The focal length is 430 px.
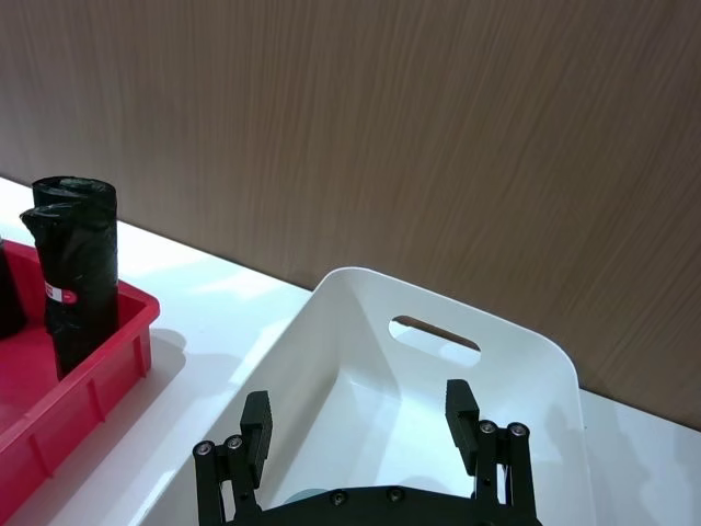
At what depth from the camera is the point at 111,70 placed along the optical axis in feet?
1.42

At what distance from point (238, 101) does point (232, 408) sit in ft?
1.02

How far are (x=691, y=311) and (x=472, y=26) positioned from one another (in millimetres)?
315

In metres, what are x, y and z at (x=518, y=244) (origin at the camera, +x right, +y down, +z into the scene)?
(0.158, -0.017, 0.401)

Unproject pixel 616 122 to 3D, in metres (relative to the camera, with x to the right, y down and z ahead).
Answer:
(0.204, -0.108, 0.325)

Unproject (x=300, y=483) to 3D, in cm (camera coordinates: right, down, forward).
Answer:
(-3.6, 16.7, 32.5)

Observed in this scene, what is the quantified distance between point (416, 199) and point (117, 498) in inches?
13.10

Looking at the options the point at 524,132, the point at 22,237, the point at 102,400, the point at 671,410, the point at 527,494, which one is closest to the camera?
the point at 527,494

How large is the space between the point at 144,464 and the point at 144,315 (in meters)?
0.11

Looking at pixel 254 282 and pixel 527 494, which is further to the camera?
pixel 254 282

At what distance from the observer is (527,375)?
1.125ft

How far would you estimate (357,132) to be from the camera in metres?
0.39

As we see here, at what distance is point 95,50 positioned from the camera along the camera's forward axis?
427 millimetres

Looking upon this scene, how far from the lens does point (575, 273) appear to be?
398mm

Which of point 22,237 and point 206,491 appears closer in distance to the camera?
point 206,491

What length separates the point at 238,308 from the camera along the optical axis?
45.7 cm

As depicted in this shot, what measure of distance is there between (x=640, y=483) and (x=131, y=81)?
0.62 metres

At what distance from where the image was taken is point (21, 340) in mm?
365

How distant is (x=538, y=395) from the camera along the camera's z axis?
335 millimetres

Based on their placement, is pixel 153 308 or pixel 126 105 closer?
pixel 153 308

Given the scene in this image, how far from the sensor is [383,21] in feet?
1.10

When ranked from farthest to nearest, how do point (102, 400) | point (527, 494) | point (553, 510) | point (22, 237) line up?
1. point (22, 237)
2. point (102, 400)
3. point (553, 510)
4. point (527, 494)

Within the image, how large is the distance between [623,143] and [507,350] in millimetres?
185
